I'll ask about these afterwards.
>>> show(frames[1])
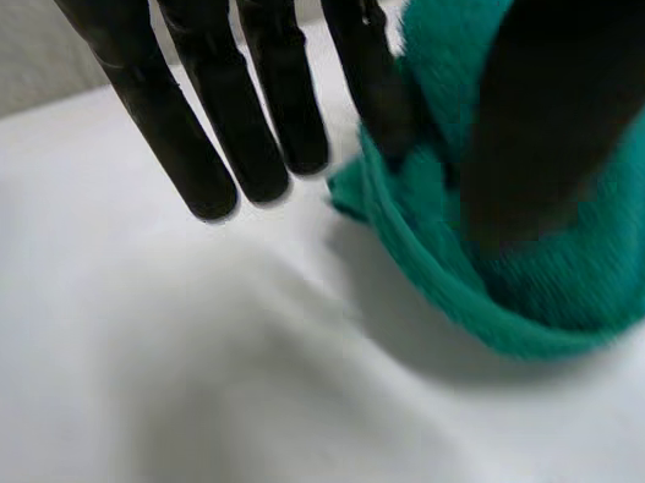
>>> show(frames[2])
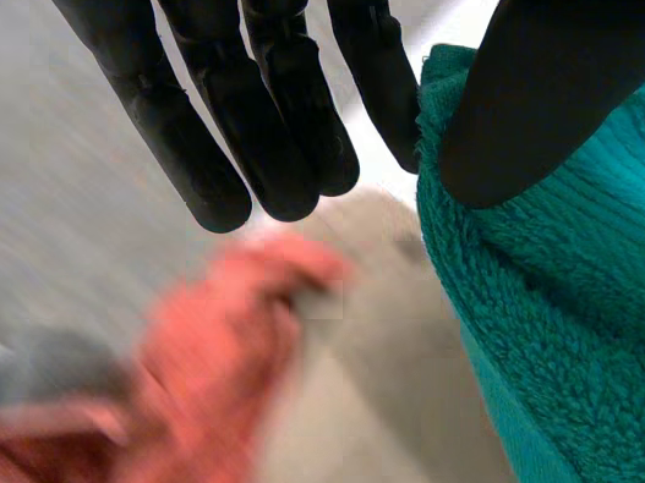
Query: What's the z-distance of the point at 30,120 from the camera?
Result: approx. 53.1cm
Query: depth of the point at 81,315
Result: approx. 61.7cm
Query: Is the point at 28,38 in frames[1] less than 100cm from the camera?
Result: yes
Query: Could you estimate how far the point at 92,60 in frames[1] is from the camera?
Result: approx. 61.5cm
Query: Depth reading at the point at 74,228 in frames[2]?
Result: approx. 58.0cm
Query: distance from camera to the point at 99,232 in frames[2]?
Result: approx. 59.1cm
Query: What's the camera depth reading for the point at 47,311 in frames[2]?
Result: approx. 60.1cm
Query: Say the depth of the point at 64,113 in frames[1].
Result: approx. 56.0cm
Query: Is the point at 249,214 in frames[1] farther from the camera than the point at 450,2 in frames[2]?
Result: no
